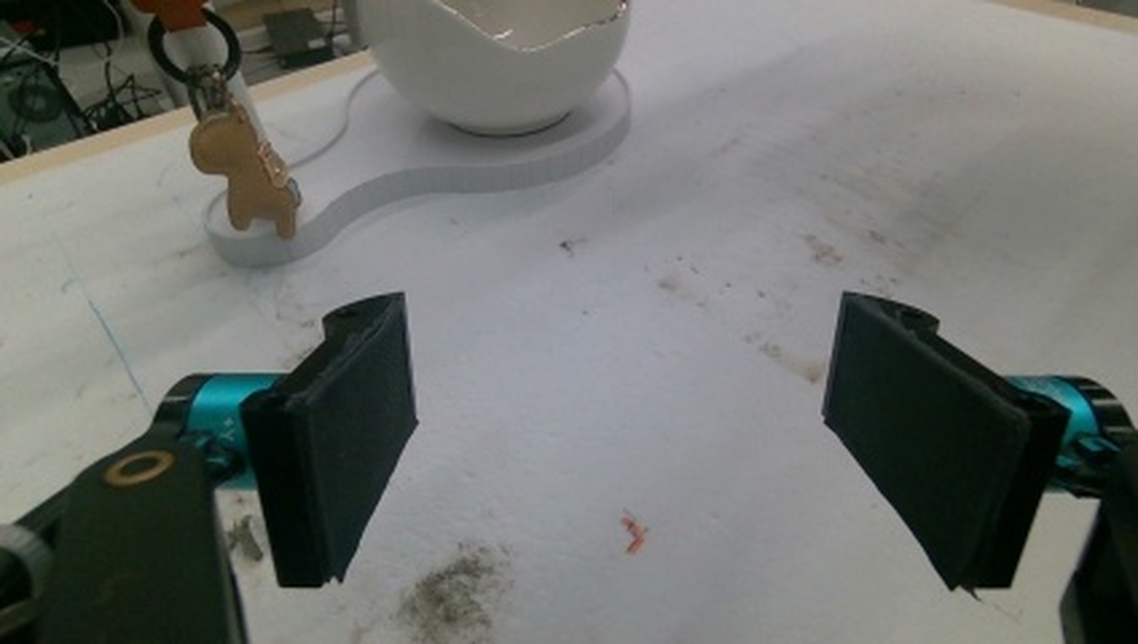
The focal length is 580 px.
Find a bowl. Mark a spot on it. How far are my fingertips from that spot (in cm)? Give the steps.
Where the fingertips would meet: pixel (622, 354), depth ≈ 11.2 cm
Bowl: pixel (495, 63), depth ≈ 26.1 cm
Ahead = object depth - fingertip depth = 26.1 - 11.2 = 14.9 cm
Right of the fingertips ≈ -4.3 cm
Down from the fingertips ≈ -12.3 cm
Total distance = √(ahead² + right² + down²) = √(14.9² + (-4.3)² + (-12.3)²) = 19.8 cm
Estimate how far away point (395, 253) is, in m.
0.266
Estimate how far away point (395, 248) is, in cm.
26.9
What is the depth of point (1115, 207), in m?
0.299
